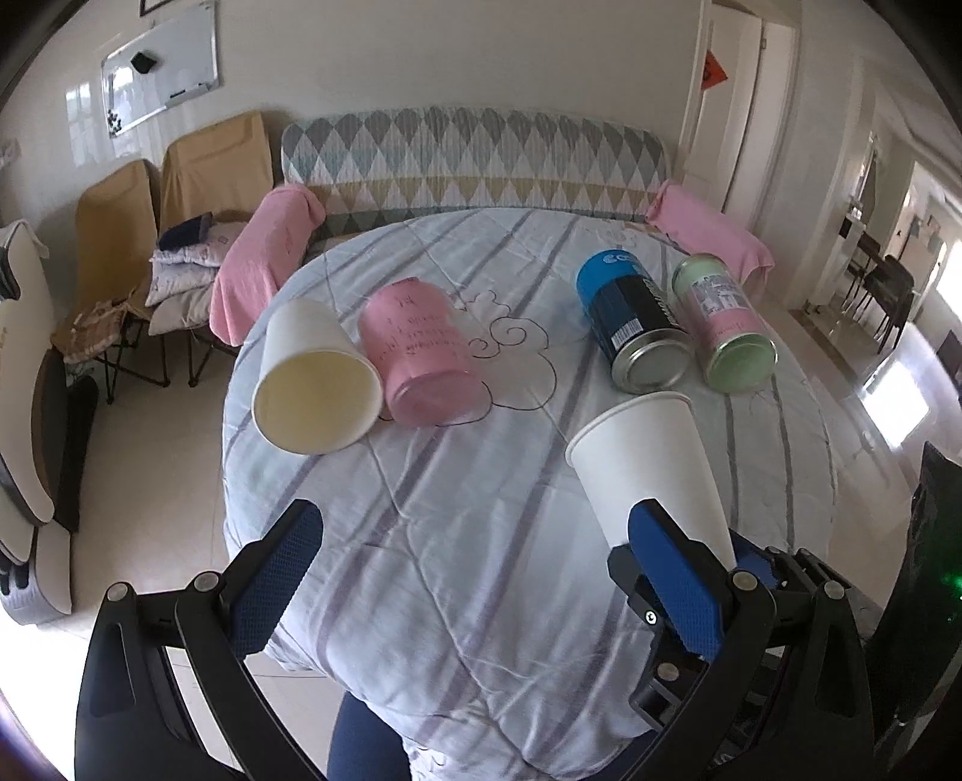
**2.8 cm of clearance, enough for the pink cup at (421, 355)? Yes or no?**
No.

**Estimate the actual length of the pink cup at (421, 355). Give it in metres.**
It's 0.089 m long.

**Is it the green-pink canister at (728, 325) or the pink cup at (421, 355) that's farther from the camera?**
The green-pink canister is the farther one.

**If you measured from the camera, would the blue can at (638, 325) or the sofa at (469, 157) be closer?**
The blue can, it seems.

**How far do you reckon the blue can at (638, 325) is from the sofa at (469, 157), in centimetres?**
About 118.3 cm apart.

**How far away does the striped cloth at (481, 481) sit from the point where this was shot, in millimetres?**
That's 197 mm.

